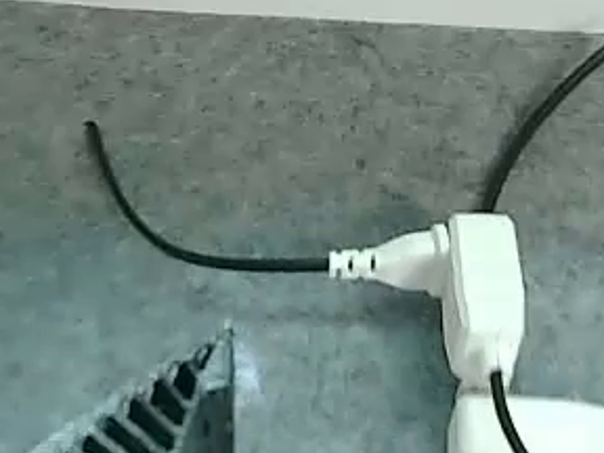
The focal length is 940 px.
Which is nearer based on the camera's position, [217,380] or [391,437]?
[217,380]

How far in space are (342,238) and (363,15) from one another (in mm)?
103

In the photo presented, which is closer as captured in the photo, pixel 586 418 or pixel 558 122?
pixel 586 418

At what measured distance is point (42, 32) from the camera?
0.383m

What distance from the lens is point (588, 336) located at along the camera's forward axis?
0.326 meters

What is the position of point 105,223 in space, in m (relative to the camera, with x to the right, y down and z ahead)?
(-0.071, -0.001, 0.343)

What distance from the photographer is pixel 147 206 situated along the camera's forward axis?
34.7cm

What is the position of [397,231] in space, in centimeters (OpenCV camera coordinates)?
(3.4, 0.2, 34.3)

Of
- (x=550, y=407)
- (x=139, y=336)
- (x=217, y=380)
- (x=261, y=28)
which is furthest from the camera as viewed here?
(x=261, y=28)

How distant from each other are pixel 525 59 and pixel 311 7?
0.088 m

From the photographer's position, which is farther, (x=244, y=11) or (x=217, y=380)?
(x=244, y=11)

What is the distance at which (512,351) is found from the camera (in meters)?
0.286

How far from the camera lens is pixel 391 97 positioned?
37.0 cm

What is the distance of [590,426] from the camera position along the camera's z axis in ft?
0.917

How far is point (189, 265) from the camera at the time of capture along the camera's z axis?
336 mm

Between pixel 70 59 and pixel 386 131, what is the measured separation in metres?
0.129

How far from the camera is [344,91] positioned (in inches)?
14.60

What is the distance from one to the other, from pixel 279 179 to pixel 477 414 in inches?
4.65

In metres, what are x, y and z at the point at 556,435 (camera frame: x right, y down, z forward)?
(0.073, 0.060, 0.272)

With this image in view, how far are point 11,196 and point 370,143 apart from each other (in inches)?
5.32

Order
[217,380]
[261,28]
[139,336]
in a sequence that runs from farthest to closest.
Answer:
[261,28], [139,336], [217,380]

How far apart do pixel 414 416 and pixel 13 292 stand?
0.475 feet

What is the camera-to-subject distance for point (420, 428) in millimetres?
310
